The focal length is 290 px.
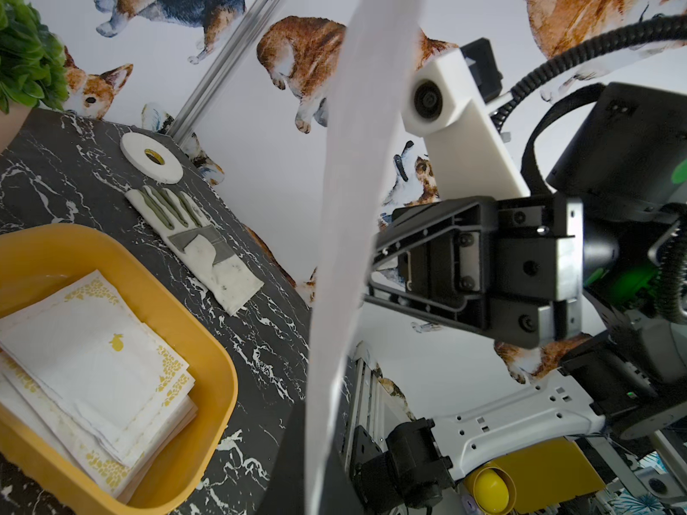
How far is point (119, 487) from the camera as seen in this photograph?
0.666 feet

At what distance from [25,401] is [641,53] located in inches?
36.66

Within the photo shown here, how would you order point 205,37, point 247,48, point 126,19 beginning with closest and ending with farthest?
point 126,19 < point 205,37 < point 247,48

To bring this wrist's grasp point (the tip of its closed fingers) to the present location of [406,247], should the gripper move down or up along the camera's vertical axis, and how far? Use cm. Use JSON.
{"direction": "up", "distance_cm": 5.3}

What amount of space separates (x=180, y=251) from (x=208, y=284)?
0.067 meters

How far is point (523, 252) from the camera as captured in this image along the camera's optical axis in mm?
146

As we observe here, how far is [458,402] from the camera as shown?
73.1cm

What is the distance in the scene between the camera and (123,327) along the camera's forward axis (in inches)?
10.82

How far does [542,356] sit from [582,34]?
58.0 centimetres

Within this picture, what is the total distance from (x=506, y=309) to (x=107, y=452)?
0.296 metres

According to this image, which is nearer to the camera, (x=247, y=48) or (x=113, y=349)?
(x=113, y=349)

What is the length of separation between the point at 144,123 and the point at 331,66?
0.438 meters

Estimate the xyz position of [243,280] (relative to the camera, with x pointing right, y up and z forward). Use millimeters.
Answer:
(-193, -40, 530)

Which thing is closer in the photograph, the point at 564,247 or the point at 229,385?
the point at 564,247

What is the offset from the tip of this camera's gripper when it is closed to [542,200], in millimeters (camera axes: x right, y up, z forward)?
(102, 74, 50)

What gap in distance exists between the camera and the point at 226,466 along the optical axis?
30.9cm

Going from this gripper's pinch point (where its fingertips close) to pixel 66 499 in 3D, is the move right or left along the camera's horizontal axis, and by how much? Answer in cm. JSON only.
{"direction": "left", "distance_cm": 17.7}

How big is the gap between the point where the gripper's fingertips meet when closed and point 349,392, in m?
0.553

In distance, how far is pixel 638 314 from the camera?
217 mm

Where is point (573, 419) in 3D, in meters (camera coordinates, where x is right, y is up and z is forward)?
(0.272, -0.182, 0.387)

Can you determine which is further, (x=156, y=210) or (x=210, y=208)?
(x=210, y=208)

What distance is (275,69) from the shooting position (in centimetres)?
63.5

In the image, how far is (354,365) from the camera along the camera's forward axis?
696 mm

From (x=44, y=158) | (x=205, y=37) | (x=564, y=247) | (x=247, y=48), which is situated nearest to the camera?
(x=564, y=247)

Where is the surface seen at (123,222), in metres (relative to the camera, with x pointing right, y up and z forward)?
(-0.323, 0.048, 0.383)

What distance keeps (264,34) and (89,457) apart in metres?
0.746

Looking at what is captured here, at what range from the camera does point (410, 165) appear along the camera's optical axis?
643 mm
